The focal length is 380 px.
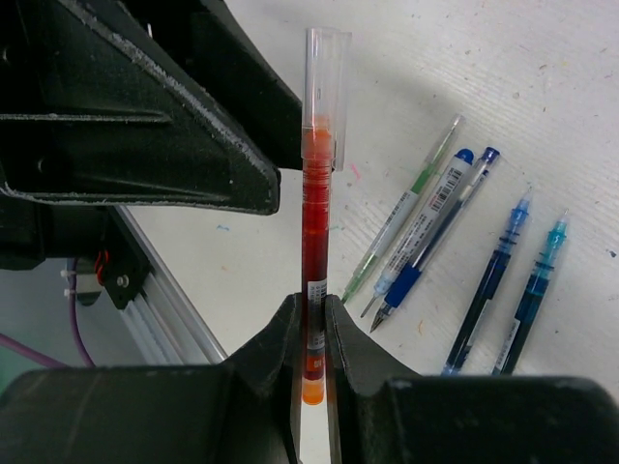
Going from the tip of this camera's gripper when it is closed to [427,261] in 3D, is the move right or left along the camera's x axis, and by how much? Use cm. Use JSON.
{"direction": "right", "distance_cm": 7.0}

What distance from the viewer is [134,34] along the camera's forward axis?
95mm

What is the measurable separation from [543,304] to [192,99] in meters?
0.201

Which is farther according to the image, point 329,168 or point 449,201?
point 449,201

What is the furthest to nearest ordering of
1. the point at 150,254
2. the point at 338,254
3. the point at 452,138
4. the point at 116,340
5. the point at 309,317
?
the point at 116,340 → the point at 150,254 → the point at 338,254 → the point at 452,138 → the point at 309,317

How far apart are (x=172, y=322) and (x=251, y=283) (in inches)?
4.42

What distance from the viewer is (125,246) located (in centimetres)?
40.9

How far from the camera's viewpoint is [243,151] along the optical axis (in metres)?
0.097

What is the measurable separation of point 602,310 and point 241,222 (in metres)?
0.258

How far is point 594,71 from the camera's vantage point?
195mm

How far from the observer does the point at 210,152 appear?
99 mm

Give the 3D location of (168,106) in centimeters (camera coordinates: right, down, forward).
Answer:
(-3.8, -3.4, 9.7)

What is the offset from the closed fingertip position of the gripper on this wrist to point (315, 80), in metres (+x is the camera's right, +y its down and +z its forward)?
(0.001, -0.066, -0.034)

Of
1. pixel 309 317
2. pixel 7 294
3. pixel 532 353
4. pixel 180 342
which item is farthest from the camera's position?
pixel 7 294

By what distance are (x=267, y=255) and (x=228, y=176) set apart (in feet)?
0.709

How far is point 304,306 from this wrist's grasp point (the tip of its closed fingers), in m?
0.016

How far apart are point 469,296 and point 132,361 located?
363mm

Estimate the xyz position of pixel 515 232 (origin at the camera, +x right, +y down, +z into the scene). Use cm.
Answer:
(10.9, -0.3, 20.7)

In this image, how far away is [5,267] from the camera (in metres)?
0.349

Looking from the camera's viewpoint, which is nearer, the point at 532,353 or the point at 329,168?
the point at 329,168

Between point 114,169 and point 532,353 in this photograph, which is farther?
point 532,353

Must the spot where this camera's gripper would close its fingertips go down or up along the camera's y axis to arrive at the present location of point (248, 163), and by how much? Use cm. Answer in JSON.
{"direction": "up", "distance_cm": 3.7}

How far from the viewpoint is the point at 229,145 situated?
97mm

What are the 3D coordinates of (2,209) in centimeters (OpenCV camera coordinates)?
(-27.8, -2.5, 33.2)

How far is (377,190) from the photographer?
261 mm

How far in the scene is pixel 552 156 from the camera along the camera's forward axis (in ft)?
0.669

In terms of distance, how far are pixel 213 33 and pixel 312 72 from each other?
0.045m
